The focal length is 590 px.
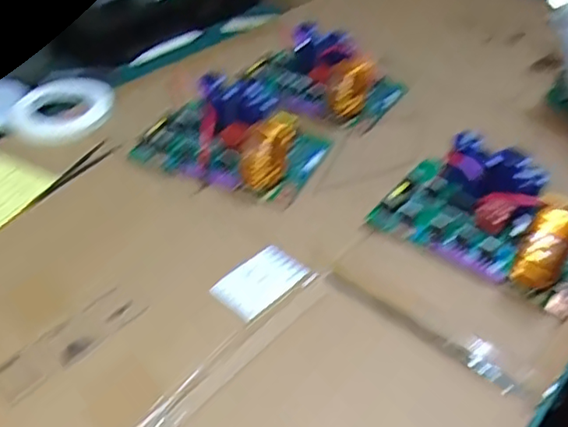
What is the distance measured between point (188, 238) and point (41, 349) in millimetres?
164

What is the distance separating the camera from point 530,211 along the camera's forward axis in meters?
0.548

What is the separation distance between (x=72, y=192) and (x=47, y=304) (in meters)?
0.148

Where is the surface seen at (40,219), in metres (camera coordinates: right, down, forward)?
(-0.240, 0.006, 0.576)

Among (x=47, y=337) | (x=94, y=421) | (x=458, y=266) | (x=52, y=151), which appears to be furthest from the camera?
(x=52, y=151)

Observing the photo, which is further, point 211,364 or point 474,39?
point 474,39

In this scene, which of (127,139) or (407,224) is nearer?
(407,224)

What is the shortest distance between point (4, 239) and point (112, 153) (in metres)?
0.156

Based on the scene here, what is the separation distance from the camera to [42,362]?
1.484 feet

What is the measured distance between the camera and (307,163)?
2.089 feet

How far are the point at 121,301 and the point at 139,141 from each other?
8.68 inches

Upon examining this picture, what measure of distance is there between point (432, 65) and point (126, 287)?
0.529 metres

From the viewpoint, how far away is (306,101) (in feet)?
2.389

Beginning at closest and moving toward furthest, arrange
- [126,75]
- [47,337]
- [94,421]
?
[94,421] → [47,337] → [126,75]

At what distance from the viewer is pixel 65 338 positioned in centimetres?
46.8

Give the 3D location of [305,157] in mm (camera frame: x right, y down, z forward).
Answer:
(23, -61, 651)

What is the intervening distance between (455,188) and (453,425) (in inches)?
8.91

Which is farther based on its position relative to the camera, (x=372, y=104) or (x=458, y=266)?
(x=372, y=104)

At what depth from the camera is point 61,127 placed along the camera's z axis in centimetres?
68.8

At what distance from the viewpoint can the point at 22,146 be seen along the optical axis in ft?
2.163

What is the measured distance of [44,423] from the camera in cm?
41.8

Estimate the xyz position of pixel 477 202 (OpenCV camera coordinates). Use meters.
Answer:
(0.184, -0.011, 0.566)

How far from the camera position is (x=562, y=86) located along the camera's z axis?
0.730 metres
